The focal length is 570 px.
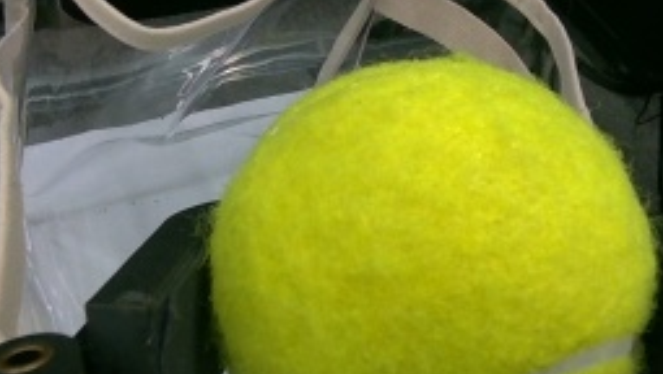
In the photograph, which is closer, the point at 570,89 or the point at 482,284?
the point at 482,284

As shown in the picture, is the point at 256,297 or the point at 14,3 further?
the point at 14,3

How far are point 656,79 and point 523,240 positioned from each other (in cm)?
172.0

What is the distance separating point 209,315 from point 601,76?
5.608ft

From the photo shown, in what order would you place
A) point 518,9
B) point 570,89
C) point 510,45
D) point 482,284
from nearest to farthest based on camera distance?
1. point 482,284
2. point 570,89
3. point 518,9
4. point 510,45

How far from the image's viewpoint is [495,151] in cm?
7.3

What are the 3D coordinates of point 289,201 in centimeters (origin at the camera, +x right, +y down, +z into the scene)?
(-0.5, 0.2, 7.6)

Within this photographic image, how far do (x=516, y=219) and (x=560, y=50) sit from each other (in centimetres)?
21.6

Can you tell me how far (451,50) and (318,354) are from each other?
288 millimetres

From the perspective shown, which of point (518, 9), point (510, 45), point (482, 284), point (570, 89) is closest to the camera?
point (482, 284)

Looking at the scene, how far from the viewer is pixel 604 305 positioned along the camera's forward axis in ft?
0.231

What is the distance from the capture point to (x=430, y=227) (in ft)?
0.226

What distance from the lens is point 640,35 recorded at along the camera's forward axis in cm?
148.6

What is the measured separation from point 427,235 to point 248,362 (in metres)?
0.032

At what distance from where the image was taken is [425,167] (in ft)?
0.234

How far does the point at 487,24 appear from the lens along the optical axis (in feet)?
1.040

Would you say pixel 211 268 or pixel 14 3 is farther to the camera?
pixel 14 3

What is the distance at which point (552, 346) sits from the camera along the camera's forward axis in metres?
0.068

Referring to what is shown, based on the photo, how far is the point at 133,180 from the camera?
0.406 metres

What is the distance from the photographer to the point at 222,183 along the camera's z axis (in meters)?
0.421

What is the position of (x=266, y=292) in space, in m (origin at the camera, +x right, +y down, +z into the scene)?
(-0.009, 0.014, 0.076)

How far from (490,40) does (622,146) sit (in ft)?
4.303

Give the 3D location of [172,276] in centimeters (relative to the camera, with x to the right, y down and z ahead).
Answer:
(-2.1, 1.2, 7.7)
